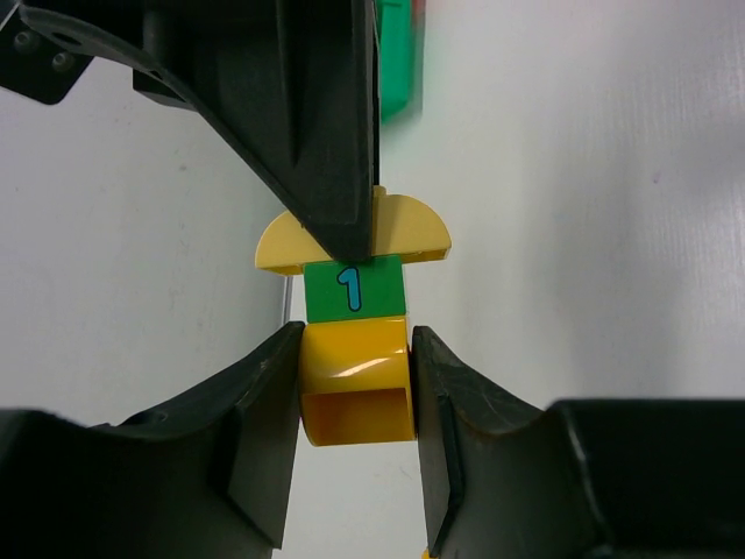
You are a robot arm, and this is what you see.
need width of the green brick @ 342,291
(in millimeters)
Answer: The green brick @ 342,291: about 17 mm.
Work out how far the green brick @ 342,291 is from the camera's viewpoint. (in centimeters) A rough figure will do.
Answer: Around 14 cm.
